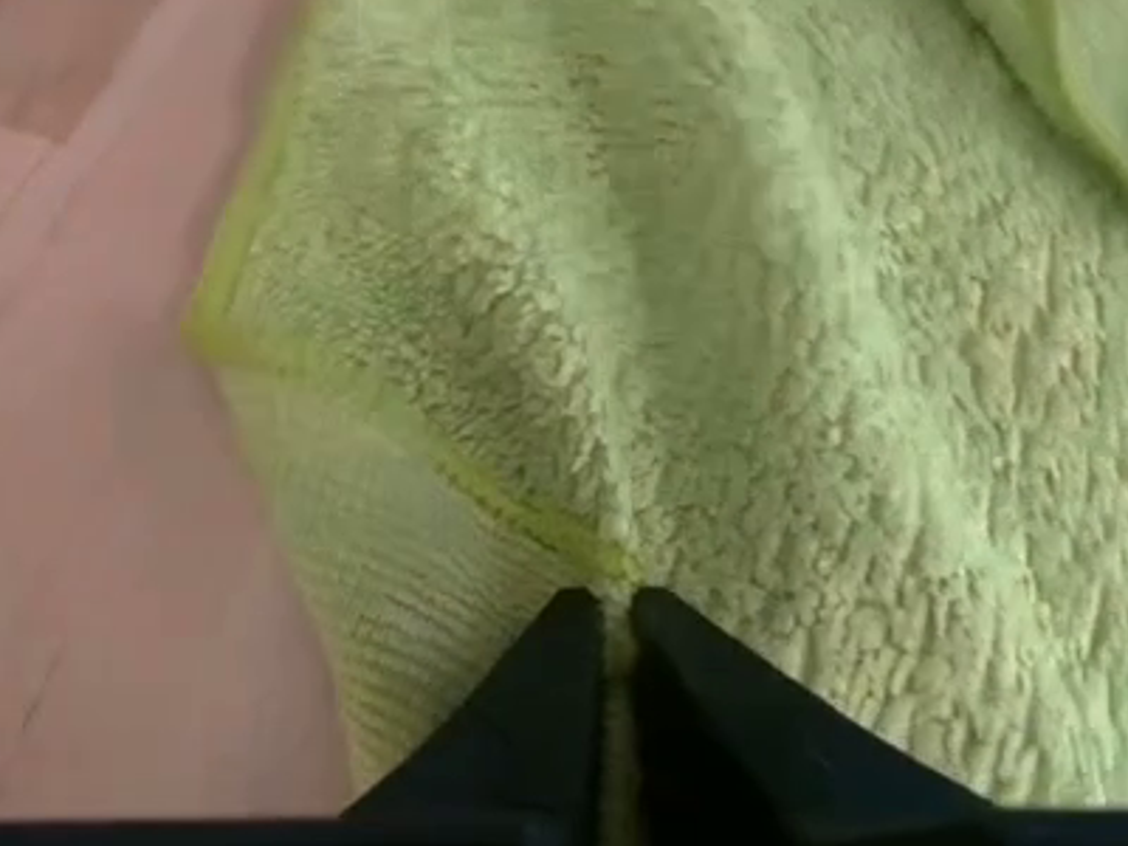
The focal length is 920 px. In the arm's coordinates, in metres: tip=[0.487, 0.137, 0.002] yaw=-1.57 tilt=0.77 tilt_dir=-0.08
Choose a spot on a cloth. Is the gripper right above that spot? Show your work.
Cloth: pixel (587, 571)
Spot straight below the gripper: (611, 627)
Error right in the image ≈ -0.003 m
Error up in the image ≈ 0.006 m
Image right, in the arm's axes = (cos(yaw), sin(yaw)) = (cos(-1.57), sin(-1.57)) = (0.001, -1.000)
Image up, in the arm's axes = (-sin(yaw), cos(yaw)) = (1.000, 0.001)
Move = error right × image right + error up × image up = -0.003 × (0.001, -1.000) + 0.006 × (1.000, 0.001) = (0.006, 0.003) m
Target = tip + move = (0.487, 0.137) + (0.006, 0.003) = (0.493, 0.140) m
Length of the move = √(0.006² + 0.003²) = 0.007 m
Lined up (within 0.02 m)? 0.007 < 0.02, so yes
